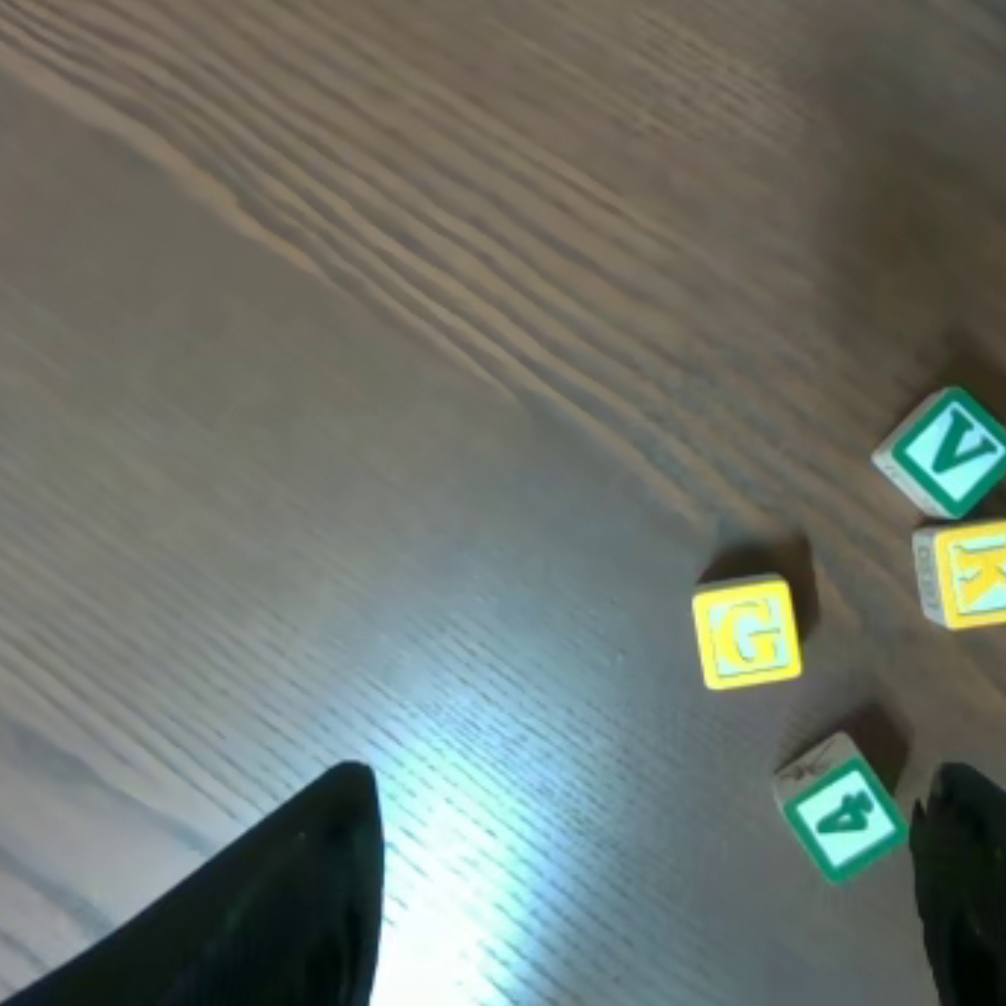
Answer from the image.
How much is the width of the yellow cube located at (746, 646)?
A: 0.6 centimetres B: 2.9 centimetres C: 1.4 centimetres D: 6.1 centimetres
B: 2.9 centimetres

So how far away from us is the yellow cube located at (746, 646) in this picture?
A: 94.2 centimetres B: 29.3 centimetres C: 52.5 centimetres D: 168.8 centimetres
B: 29.3 centimetres

